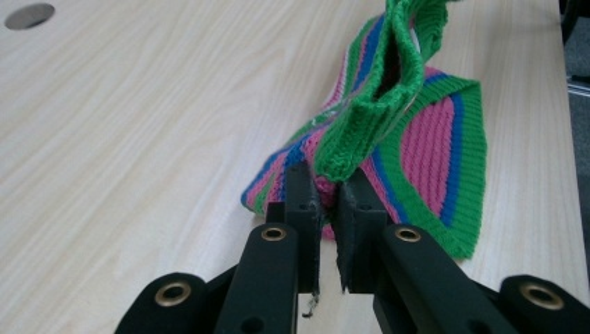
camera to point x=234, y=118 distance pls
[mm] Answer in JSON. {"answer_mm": 236}
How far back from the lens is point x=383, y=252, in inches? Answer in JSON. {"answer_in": 2.7}
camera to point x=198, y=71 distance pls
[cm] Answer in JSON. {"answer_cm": 26.6}
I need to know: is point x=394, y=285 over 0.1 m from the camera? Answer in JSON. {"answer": false}
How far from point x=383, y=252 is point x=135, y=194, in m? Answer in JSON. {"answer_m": 0.186}
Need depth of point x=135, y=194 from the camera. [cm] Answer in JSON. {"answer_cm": 20.4}
